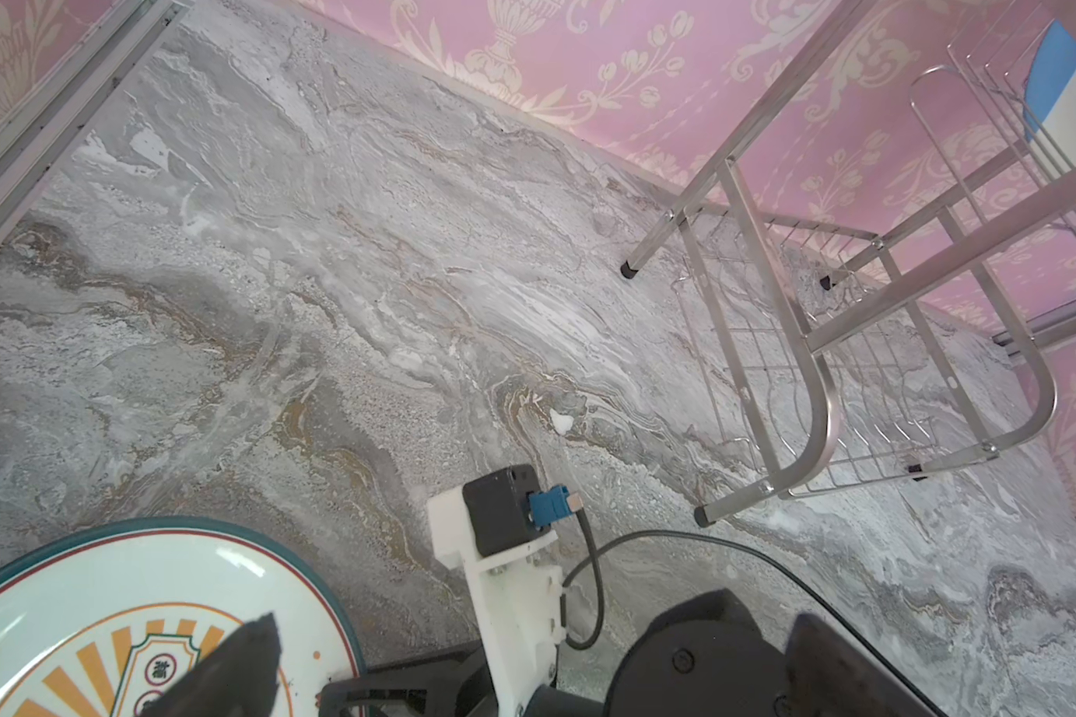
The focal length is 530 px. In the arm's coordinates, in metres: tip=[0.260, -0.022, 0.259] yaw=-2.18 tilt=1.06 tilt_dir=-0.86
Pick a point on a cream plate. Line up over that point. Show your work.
Cream plate: at (32, 669)
Spot straight below the gripper: (344, 672)
Error right in the image ~ -0.137 m
Error up in the image ~ 0.001 m
Image right, in the arm's axes = (cos(yaw), sin(yaw)) = (cos(-2.18), sin(-2.18)) = (-0.572, -0.820)
Image up, in the arm's axes = (-sin(yaw), cos(yaw)) = (0.820, -0.572)
Move = error right * image right + error up * image up = -0.137 * (-0.572, -0.820) + 0.001 * (0.820, -0.572) = (0.079, 0.112) m
Goal = tip + move = (0.260, -0.022) + (0.079, 0.112) = (0.339, 0.090) m
Length of the move = sqrt(0.079**2 + 0.112**2) = 0.137 m
Lined up to begin with (within 0.02 m)? 0.137 >= 0.02, so no
